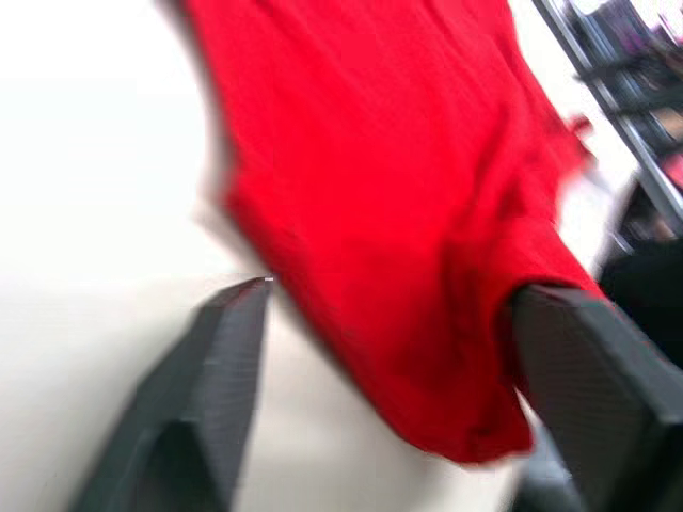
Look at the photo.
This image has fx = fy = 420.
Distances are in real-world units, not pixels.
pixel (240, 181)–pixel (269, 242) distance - 17 millimeters.
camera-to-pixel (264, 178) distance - 111 millimeters.
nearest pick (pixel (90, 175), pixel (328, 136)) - Pixel (90, 175).
